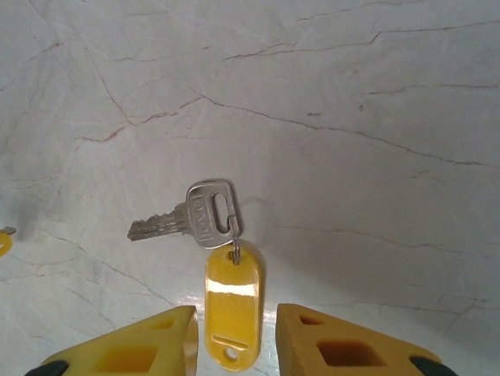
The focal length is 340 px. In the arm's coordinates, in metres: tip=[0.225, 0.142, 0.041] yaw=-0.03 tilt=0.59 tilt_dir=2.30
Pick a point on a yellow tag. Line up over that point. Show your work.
Yellow tag: at (233, 285)
Spot straight below the gripper: (273, 289)
Error right in the picture ≈ -0.014 m
Error up in the picture ≈ 0.000 m
Picture right, in the arm's axes = (cos(yaw), sin(yaw)) = (cos(-0.03), sin(-0.03)) = (1.000, -0.030)
Picture up, in the arm's axes = (-sin(yaw), cos(yaw)) = (0.030, 1.000)
Move = error right × picture right + error up × picture up = -0.014 × (1.000, -0.030) + 0.000 × (0.030, 1.000) = (-0.014, 0.000) m
Goal = tip + move = (0.225, 0.142) + (-0.014, 0.000) = (0.211, 0.142) m
Distance to move = √((-0.014)² + 0.000²) = 0.014 m
Lined up before the move (within 0.02 m)? 0.014 < 0.02, so yes
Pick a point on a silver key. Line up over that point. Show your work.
Silver key: at (194, 217)
Spot straight below the gripper: (273, 289)
Error right in the picture ≈ -0.031 m
Error up in the picture ≈ 0.024 m
Picture right, in the arm's axes = (cos(yaw), sin(yaw)) = (cos(-0.03), sin(-0.03)) = (1.000, -0.030)
Picture up, in the arm's axes = (-sin(yaw), cos(yaw)) = (0.030, 1.000)
Move = error right × picture right + error up × picture up = -0.031 × (1.000, -0.030) + 0.024 × (0.030, 1.000) = (-0.030, 0.025) m
Goal = tip + move = (0.225, 0.142) + (-0.030, 0.025) = (0.195, 0.167) m
Distance to move = √((-0.030)² + 0.025²) = 0.039 m
Lined up before the move (within 0.02 m)? 0.039 ≥ 0.02, so no
